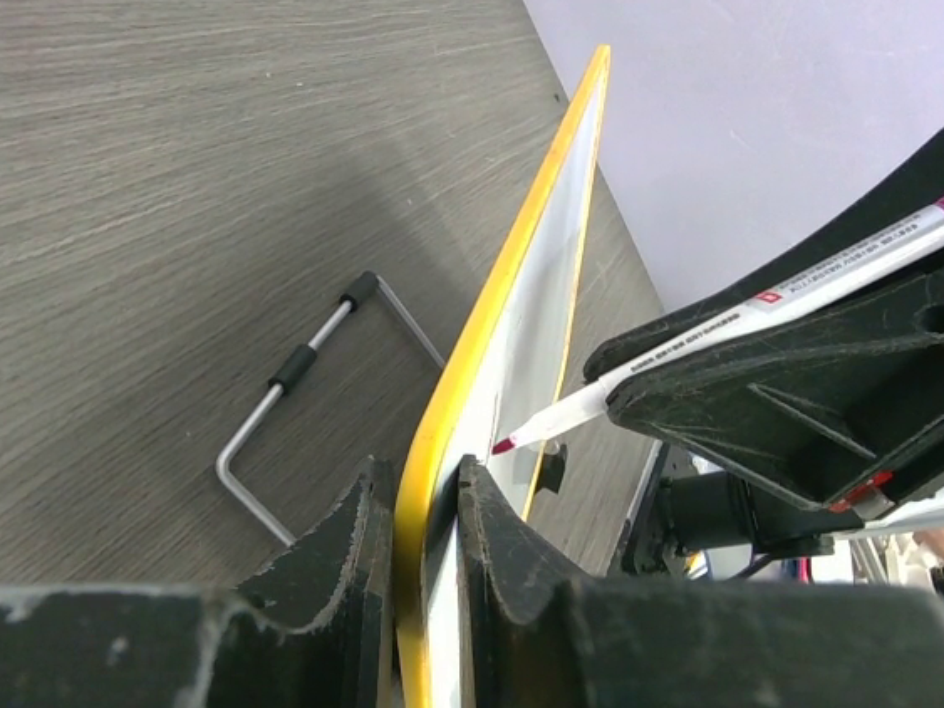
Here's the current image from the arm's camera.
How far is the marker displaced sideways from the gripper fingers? About 12.5 centimeters to the right.
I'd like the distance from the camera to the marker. Depth: 15.8 centimeters.
